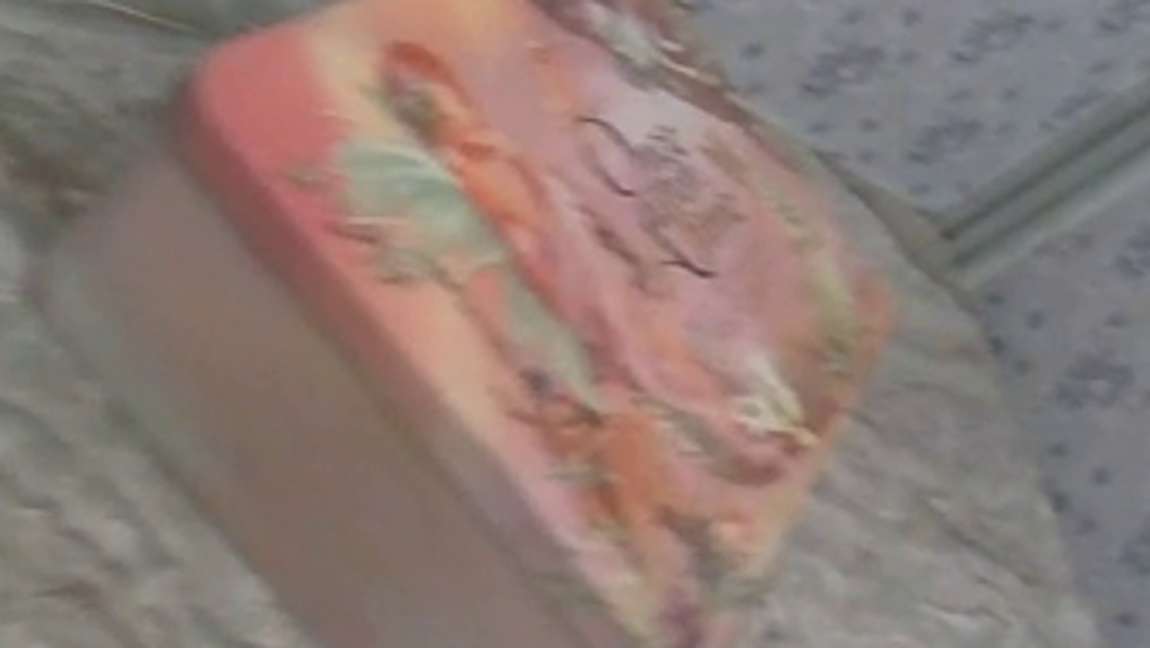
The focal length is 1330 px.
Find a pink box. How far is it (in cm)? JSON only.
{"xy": [480, 313], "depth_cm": 30.6}
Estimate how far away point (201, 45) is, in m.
0.413
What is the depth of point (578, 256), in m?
0.348
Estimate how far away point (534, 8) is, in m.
0.388
